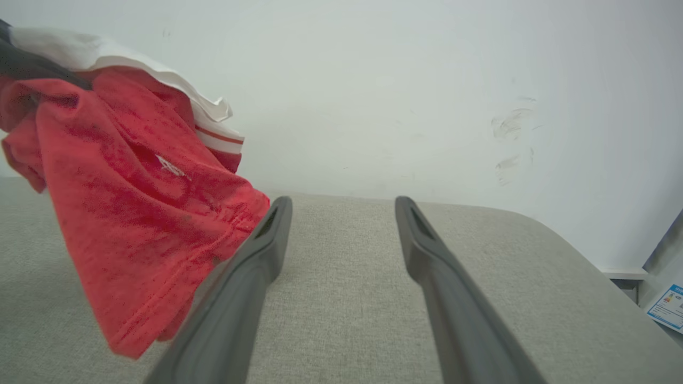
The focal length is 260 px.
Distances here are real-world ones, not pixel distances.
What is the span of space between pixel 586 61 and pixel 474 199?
352 millimetres

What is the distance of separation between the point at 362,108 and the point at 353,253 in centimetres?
36.0

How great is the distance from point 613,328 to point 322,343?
27.9 cm

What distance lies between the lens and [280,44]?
0.519 meters

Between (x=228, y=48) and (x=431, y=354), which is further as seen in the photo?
(x=228, y=48)

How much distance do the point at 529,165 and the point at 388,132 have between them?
33.3cm

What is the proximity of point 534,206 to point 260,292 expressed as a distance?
748 millimetres

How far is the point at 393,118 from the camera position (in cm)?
56.7

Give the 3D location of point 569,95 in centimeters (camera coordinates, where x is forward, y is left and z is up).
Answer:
(52.4, -47.2, 19.4)

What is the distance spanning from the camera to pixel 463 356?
55 millimetres

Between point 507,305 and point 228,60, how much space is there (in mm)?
624

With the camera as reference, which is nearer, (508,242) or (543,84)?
(508,242)

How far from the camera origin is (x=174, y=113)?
6.89 inches

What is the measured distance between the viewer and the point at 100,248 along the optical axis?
0.136 m

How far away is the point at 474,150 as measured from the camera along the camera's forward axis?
0.584 metres

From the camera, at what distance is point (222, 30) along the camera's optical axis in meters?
0.514

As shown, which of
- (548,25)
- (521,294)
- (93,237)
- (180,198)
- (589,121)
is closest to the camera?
(93,237)

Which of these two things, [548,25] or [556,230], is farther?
[556,230]

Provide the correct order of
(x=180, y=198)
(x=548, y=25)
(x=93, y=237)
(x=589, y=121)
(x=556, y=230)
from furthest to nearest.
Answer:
(x=556, y=230) > (x=589, y=121) > (x=548, y=25) > (x=180, y=198) > (x=93, y=237)

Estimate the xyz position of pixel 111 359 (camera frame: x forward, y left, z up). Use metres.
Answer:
(0.184, 0.171, -0.127)

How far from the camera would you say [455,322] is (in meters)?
0.061

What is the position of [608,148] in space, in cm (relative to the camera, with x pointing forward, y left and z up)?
(56.3, -60.1, 9.2)

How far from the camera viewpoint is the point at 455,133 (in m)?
0.572
